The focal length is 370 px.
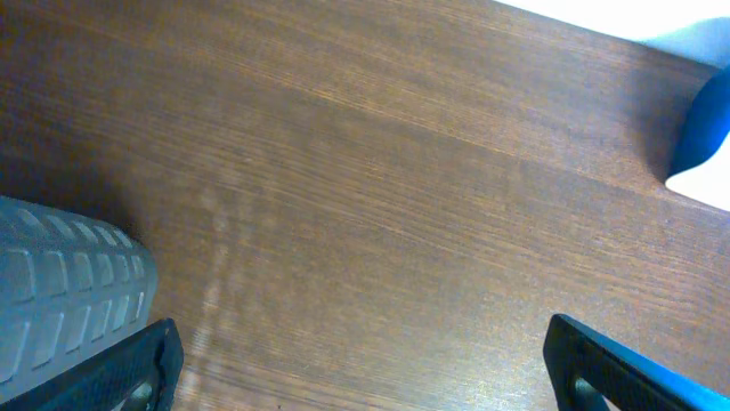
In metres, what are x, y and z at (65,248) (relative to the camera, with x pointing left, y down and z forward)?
(0.166, 0.023, 0.203)

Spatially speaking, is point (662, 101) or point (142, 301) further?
point (662, 101)

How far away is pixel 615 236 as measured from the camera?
347 millimetres

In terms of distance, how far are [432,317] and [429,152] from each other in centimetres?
15.2

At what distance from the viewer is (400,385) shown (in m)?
0.32

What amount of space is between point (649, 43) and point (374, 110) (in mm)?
285

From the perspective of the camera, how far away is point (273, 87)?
351mm

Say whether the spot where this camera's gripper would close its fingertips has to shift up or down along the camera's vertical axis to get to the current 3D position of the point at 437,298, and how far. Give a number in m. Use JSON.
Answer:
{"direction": "down", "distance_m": 0.050}

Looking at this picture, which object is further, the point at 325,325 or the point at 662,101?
the point at 662,101

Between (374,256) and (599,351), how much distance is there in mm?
264

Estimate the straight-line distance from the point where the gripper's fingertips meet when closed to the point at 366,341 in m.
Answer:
0.25

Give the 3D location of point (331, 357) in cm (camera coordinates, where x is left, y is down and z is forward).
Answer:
(3.0, 13.3, 32.5)

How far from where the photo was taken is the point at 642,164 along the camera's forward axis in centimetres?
35.6

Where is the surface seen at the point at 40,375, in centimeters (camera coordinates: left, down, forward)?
(16.0, 8.3, 18.0)

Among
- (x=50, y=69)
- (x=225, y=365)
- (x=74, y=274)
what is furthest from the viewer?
(x=50, y=69)

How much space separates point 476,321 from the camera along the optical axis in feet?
1.09

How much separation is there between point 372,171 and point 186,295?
0.20 m

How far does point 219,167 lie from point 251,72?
9.6 centimetres

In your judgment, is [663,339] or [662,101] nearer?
[663,339]

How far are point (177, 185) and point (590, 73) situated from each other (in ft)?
1.35

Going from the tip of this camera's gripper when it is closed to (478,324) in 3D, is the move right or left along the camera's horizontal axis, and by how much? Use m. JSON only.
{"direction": "right", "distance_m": 0.103}

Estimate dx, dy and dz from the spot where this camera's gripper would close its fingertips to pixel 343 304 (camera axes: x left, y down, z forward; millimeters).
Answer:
(18, 54, 235)

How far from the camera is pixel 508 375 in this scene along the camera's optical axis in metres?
0.33

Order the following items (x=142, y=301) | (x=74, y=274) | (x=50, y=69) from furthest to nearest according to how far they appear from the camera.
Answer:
(x=50, y=69) → (x=142, y=301) → (x=74, y=274)

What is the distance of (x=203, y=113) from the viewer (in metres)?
0.34

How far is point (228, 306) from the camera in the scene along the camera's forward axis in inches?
12.83

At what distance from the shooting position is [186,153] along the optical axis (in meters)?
0.34
